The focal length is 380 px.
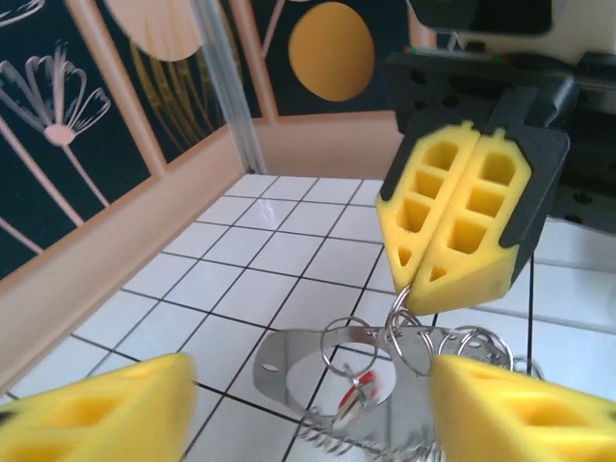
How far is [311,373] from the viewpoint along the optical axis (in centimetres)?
43.0

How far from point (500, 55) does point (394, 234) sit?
7.9cm

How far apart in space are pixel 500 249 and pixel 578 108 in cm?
6.4

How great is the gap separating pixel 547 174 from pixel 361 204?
581 mm

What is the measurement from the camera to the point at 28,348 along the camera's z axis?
1.810 feet

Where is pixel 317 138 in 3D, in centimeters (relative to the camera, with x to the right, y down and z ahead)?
(2.5, -21.3, 85.5)

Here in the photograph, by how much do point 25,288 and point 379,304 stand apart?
1.663 feet

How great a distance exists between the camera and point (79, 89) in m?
0.59

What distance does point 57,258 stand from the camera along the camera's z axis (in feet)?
1.92

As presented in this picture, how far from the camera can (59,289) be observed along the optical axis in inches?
23.24

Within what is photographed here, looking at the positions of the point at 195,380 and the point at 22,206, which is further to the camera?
the point at 22,206

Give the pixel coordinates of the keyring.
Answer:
(414, 332)

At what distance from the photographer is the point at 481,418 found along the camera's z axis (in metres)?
0.07

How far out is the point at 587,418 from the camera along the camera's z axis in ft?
0.20

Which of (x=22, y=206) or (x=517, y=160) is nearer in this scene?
(x=517, y=160)

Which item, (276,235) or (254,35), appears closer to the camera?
(276,235)

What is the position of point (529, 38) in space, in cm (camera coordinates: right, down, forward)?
(8.0, -6.9, 13.4)

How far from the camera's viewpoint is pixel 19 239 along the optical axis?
537 millimetres
